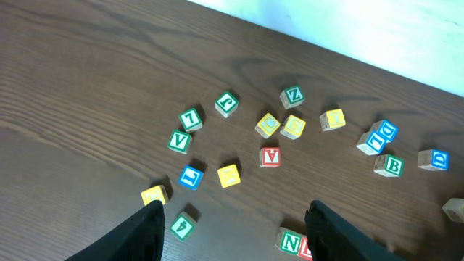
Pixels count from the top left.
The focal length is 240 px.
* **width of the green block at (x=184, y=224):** 0.030 m.
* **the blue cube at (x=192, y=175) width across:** 0.031 m.
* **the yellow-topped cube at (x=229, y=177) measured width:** 0.031 m.
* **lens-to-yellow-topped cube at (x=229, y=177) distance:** 0.375 m.
